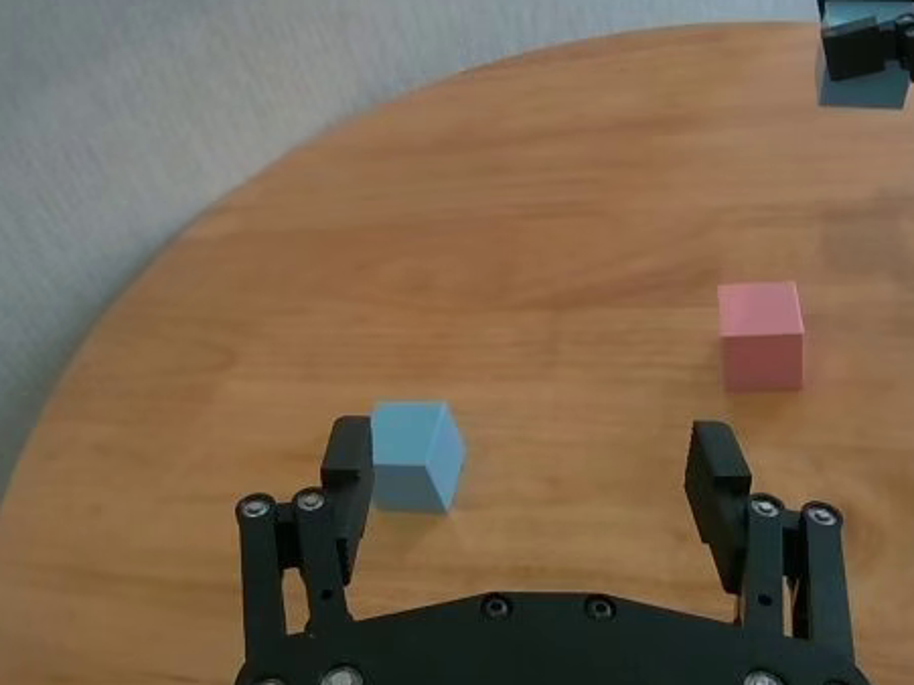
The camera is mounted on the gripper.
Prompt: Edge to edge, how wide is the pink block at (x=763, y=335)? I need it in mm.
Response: roughly 30 mm

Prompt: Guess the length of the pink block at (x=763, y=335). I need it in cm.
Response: roughly 4.2 cm

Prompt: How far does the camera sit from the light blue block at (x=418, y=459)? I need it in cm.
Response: roughly 29.0 cm

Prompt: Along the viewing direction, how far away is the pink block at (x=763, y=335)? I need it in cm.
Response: roughly 29.7 cm

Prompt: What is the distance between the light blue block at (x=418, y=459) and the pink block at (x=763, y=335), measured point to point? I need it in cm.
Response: roughly 13.6 cm

